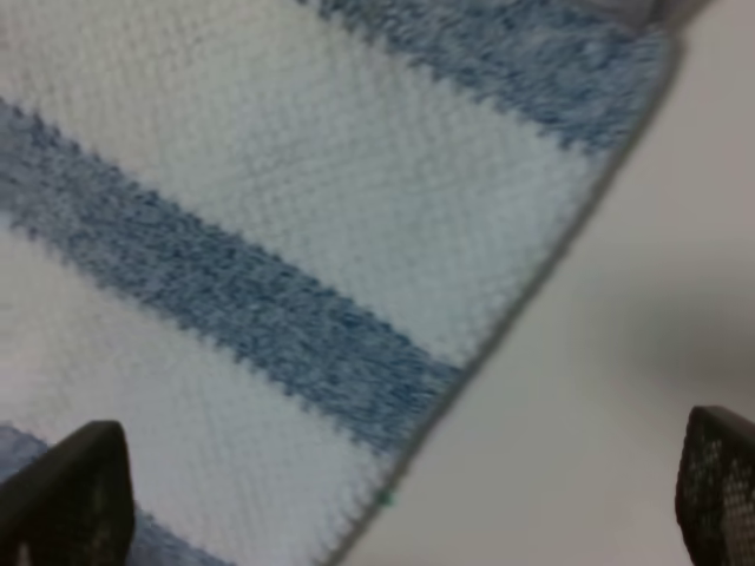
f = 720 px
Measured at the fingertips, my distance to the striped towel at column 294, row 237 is 16.7 centimetres.
